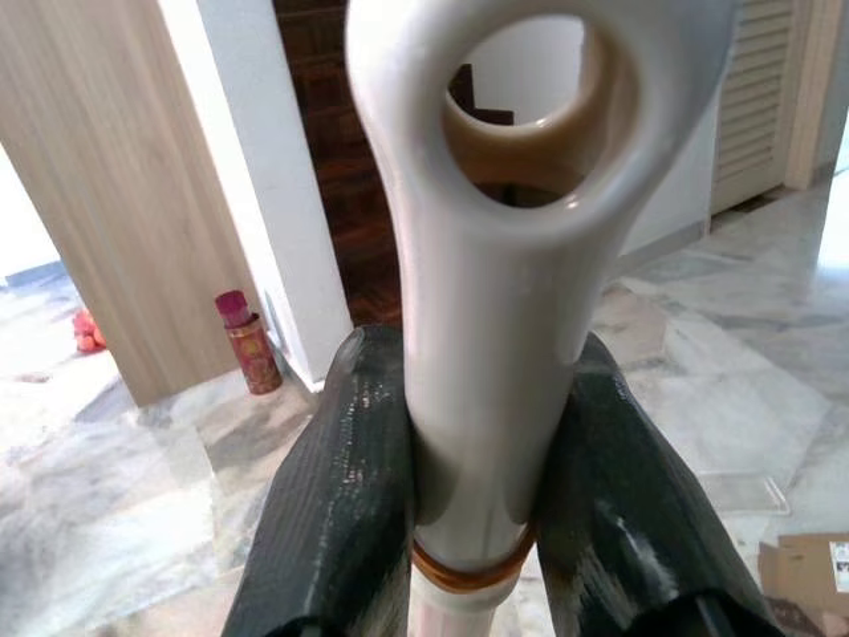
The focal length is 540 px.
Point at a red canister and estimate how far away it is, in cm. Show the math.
Position in the image: (250, 341)
Edge pixels: (232, 348), (265, 335)
Size in pixels = √((265 − 232)² + (348 − 335)²) = 35 px
Actual size ≈ 9.6 cm
Depth = focal length × actual size ÷ size in pixels = 540 × 9.6 ÷ 35 = 148.1 cm
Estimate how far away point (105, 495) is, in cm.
126.8
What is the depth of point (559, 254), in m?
0.063
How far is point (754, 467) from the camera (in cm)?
103.6
